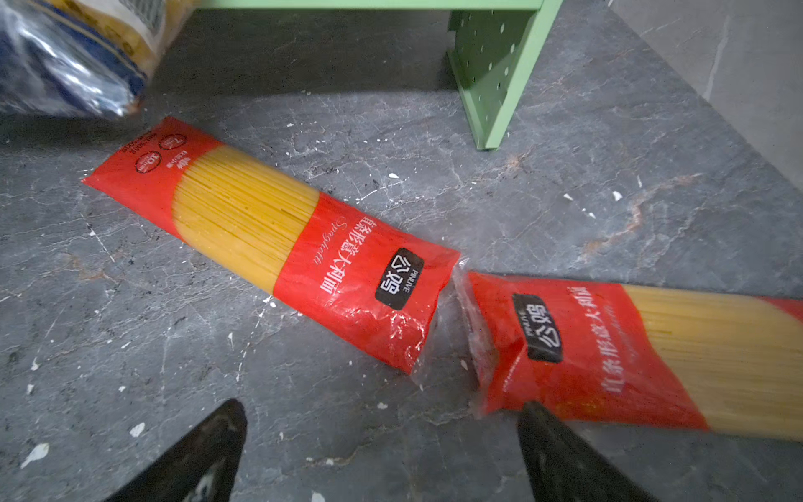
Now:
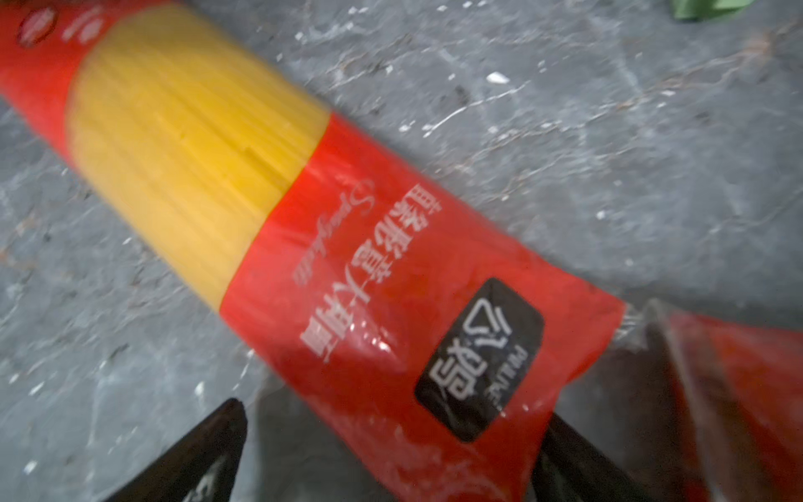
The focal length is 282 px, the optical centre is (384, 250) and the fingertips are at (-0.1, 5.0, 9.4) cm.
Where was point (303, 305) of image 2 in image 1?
[320, 272]
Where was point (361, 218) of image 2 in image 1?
[342, 231]
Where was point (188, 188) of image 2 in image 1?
[253, 231]
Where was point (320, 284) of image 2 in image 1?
[327, 261]
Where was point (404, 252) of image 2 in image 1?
[363, 242]
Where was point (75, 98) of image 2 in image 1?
[178, 197]
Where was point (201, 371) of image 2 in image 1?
[231, 326]
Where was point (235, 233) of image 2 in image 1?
[281, 247]
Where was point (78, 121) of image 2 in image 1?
[181, 208]
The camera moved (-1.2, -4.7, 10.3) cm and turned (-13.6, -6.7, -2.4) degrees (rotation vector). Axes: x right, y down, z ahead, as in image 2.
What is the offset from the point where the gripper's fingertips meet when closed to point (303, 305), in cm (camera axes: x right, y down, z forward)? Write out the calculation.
Match in image 1: (320, 272)
Lens distortion: small
With the camera's turn undone = (320, 272) rotated by (13.6, 6.7, 2.4) degrees = (354, 203)
Shift in y = 203 - 305 = -102 px
Pixels from centre = 203 - 250 = -47 px
Depth = (focal length * move down - pixels from centre * move ahead) / shift = (282 * (-4.7) - (-47) * 10.3) / (-102) = (-1325.4 - (-484.1)) / (-102) = -841.3 / (-102) = 8.2 cm
Right of the camera = (x - centre x) * depth / focal length = (303 - 384) * 8.2 / 282 = -2.4 cm
Down from the camera = (y - centre y) * depth / focal length = (305 - 250) * 8.2 / 282 = 1.6 cm
Offset = (right, down, depth) - fingertips = (-2.4, 1.6, 8.2) - (-0.1, 5.0, 9.4) = (-2.3, -3.4, -1.2) cm
Is that point where the fingertips would close? no
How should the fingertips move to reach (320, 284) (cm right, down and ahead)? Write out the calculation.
Match in image 1: (327, 261)
Lens distortion: small
With the camera's turn undone = (327, 261) rotated by (13.6, 6.7, 2.4) degrees = (361, 192)
Shift in y = 192 - 284 = -92 px
Pixels from centre = 192 - 250 = -58 px
Depth = (focal length * move down - pixels from centre * move ahead) / shift = (282 * (-4.7) - (-58) * 10.3) / (-92) = (-1325.4 - (-597.4)) / (-92) = -728 / (-92) = 7.9 cm
Right of the camera = (x - centre x) * depth / focal length = (320 - 384) * 7.9 / 282 = -1.8 cm
Down from the camera = (y - centre y) * depth / focal length = (284 - 250) * 7.9 / 282 = 1.0 cm
Offset = (right, down, depth) - fingertips = (-1.8, 1.0, 7.9) - (-0.1, 5.0, 9.4) = (-1.7, -4.0, -1.5) cm
Is that point where the fingertips would close? no
